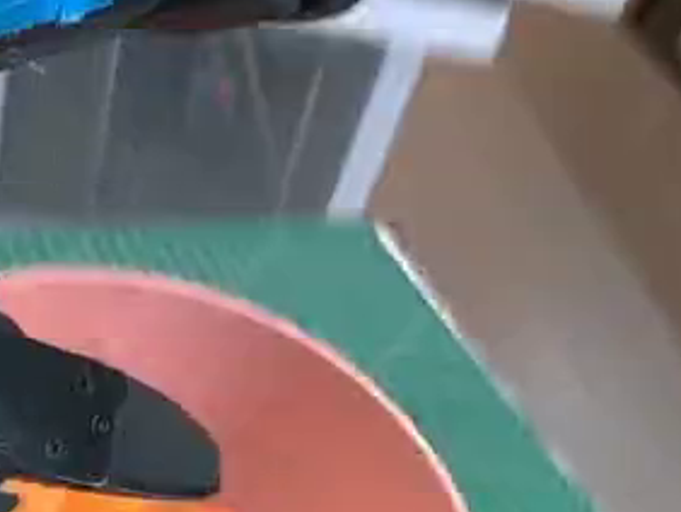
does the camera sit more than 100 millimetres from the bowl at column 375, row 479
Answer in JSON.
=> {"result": true}
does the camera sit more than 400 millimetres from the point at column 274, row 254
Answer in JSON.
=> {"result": true}
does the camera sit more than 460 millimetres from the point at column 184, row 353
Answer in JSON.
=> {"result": false}
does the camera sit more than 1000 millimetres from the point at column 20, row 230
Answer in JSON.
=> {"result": false}
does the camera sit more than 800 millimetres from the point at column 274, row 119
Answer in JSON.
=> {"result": true}
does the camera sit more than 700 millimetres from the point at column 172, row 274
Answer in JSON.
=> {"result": false}
